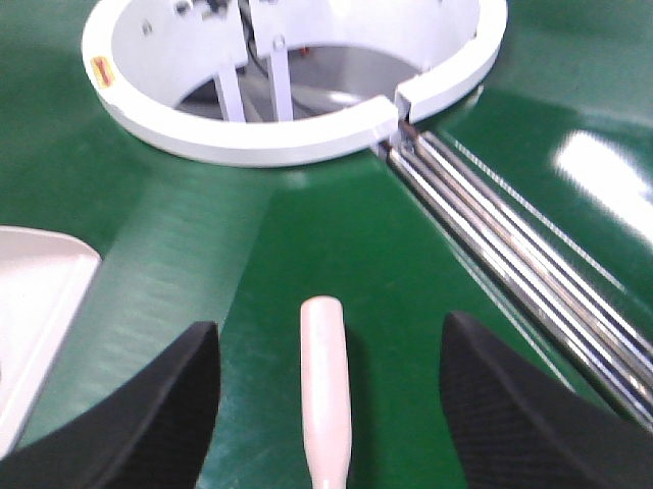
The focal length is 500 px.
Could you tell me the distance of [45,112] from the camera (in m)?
0.715

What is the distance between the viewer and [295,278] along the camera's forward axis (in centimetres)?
53.0

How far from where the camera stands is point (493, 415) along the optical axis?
93mm

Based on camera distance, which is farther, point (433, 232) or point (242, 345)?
point (433, 232)

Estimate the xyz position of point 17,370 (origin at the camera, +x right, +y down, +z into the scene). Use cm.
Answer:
(-28.8, 13.3, 47.3)

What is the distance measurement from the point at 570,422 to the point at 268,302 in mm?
452

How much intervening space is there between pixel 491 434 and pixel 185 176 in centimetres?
57.9

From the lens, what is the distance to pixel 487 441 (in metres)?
0.097

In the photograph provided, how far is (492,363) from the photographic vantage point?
0.094 metres

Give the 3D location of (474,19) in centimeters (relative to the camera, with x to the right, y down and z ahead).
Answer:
(22.9, -32.3, 78.7)

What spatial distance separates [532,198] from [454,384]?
530 mm

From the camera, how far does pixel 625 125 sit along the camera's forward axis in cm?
67.0

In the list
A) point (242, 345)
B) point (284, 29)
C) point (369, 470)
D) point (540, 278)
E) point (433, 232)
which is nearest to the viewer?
point (369, 470)

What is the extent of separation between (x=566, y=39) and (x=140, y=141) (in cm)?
66.2

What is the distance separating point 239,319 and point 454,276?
0.739ft

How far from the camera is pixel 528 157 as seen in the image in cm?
64.1

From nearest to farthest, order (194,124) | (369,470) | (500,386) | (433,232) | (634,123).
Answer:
1. (500,386)
2. (369,470)
3. (433,232)
4. (194,124)
5. (634,123)

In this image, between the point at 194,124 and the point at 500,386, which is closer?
the point at 500,386

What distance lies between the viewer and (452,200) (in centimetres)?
59.7

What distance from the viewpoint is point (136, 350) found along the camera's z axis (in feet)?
1.590

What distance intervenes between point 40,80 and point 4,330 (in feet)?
1.416

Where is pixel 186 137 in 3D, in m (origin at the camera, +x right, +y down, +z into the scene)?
(-0.172, -0.111, 0.617)
